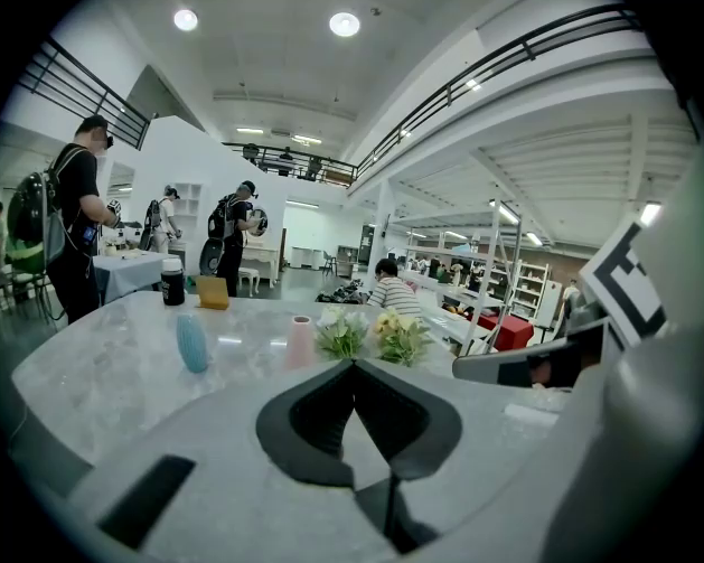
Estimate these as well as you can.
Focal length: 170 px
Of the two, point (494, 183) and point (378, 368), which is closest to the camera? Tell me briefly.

Closer: point (378, 368)

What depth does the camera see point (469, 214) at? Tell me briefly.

About 146 cm.

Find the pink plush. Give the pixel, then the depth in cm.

I can't find the pink plush in this picture.

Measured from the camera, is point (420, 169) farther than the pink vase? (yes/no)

yes

